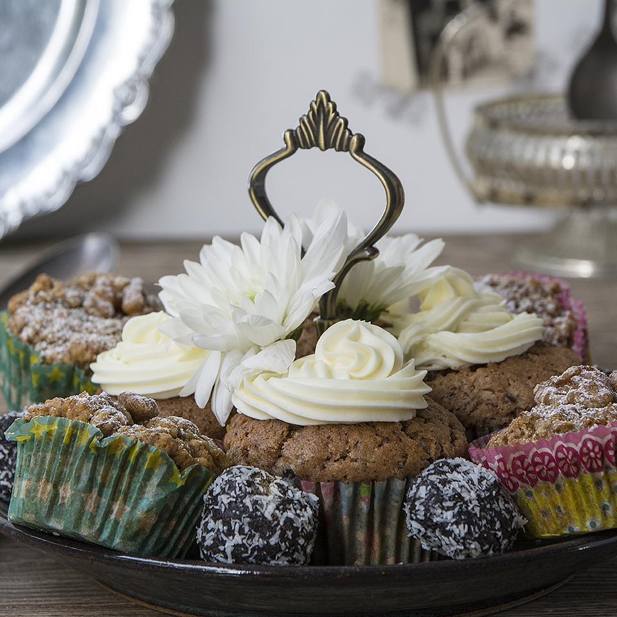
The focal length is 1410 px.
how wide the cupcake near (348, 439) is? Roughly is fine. Close to 3 in.
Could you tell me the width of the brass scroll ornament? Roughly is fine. I'd estimate 2 in.
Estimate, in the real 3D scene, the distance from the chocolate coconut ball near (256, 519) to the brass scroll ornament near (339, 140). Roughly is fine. My estimate is 5 in.
